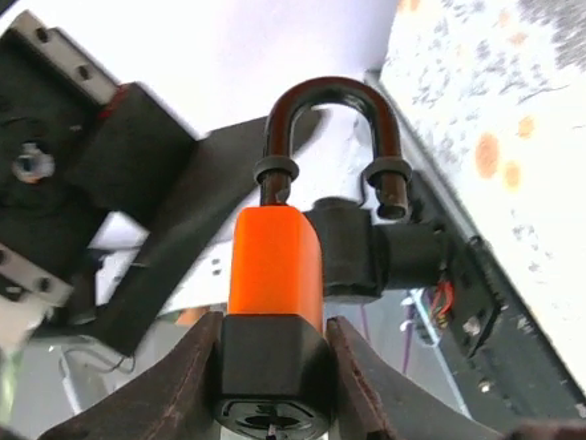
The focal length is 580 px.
Question: The point at [138, 225] and the point at [403, 16]: how much farther off is the second one? Report lengths in cm. A rough figure will do.
Answer: 40 centimetres

Question: The point at [217, 198] and the point at [496, 4]: how much farther off is the second one? Report lengths in cm. A rough figure will do.
Answer: 25 centimetres

Question: The point at [182, 173] and the point at [448, 129]: how much farther off is the second one? Report lengths in cm. A rough figure will do.
Answer: 29 centimetres

Question: Is the separation between the point at [481, 234] and the camera under 80 centimetres? Yes or no?
Answer: yes

Question: Find the real distance, not the image one, between the point at [217, 198] and the point at [138, 225]. Report lengths in cm. A rough figure will do.
Answer: 5 centimetres

